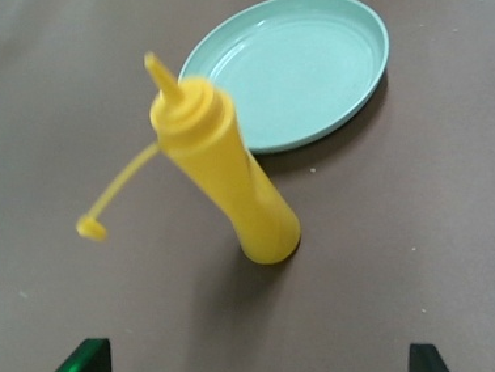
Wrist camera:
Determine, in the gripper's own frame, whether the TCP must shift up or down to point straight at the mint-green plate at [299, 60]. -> up
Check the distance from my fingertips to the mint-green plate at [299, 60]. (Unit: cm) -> 35.3
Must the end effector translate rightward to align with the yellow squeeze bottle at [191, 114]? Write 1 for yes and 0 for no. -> 0
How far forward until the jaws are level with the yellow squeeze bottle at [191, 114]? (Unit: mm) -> 101
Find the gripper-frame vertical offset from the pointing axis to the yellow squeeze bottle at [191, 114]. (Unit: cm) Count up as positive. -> 7.6
